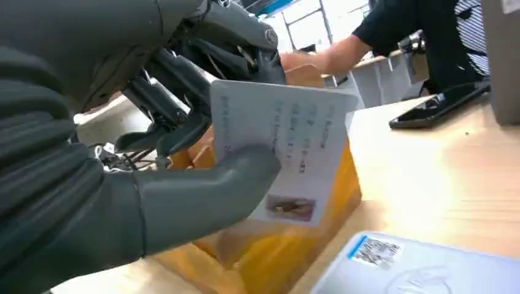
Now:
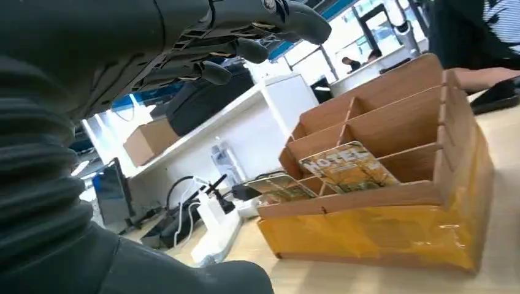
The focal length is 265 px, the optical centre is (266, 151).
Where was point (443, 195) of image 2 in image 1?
[220, 250]
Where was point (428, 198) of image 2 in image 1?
[211, 248]
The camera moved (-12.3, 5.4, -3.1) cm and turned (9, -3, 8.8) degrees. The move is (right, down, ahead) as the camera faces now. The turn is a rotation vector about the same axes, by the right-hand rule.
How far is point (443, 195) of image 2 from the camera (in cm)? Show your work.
Same point in image 1: (220, 250)
Lens distortion: small
Corrected for the turn = (220, 250) rotated by (-9, 3, -8.8) degrees = (251, 305)
Parallax in x = 251 - 443 = -192 px
Pixels from centre = 251 - 266 = -15 px
Depth = (focal length × move right - pixels from centre × move ahead) / parallax = (265 × (-12.3) - (-15) × (-3.1)) / (-192) = (-3259.5 - 46.5) / (-192) = -3306 / (-192) = 17.2 cm
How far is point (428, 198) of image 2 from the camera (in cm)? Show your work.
Same point in image 1: (211, 248)
Lens distortion: small
Corrected for the turn = (211, 248) rotated by (-9, 3, -8.8) degrees = (241, 304)
Parallax in x = 241 - 428 = -187 px
Pixels from centre = 241 - 266 = -25 px
Depth = (focal length × move right - pixels from centre × move ahead) / parallax = (265 × (-12.3) - (-25) × (-3.1)) / (-187) = (-3259.5 - 77.5) / (-187) = -3337 / (-187) = 17.8 cm
